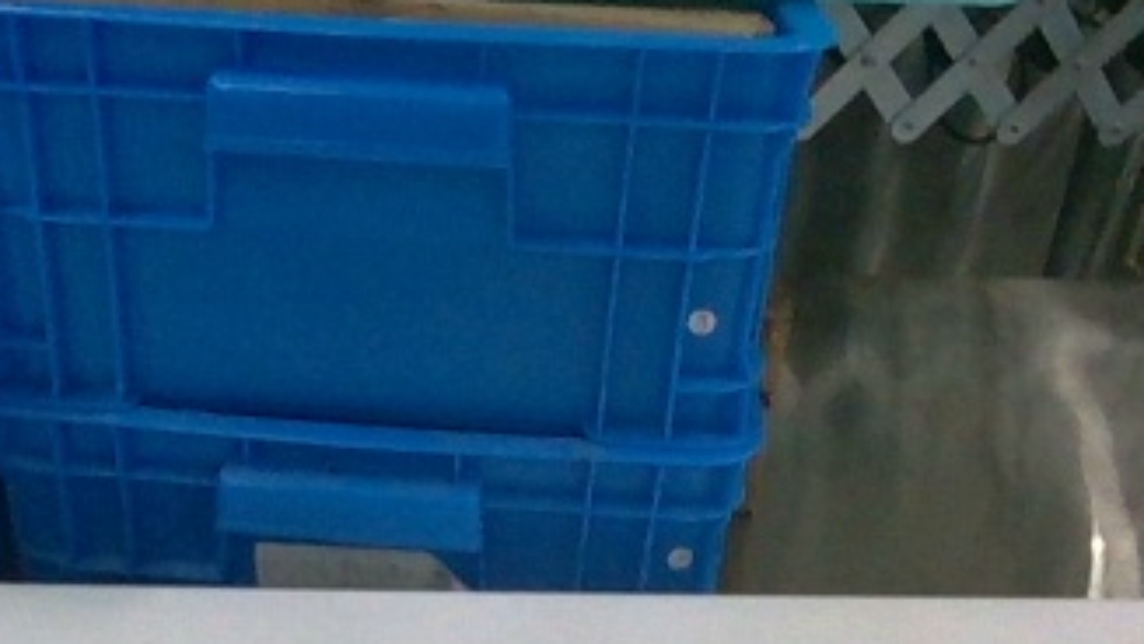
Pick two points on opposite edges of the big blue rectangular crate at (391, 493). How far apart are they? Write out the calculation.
Actual size ~ 29.7 cm
Endpoints: (7, 487), (738, 500)
Size in pixels = sqrt((738 - 7)**2 + (500 - 487)**2) = 731 px
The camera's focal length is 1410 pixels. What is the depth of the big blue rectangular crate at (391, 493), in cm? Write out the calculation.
Depth = focal length * actual size / size in pixels = 1410 * 29.7 / 731 = 57.3 cm
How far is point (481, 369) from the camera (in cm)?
54.0
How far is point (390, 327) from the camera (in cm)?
53.1
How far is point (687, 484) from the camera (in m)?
0.56
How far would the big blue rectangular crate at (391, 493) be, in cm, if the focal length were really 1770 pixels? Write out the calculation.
Depth = focal length * actual size / size in pixels = 1770 * 29.7 / 731 = 71.9 cm
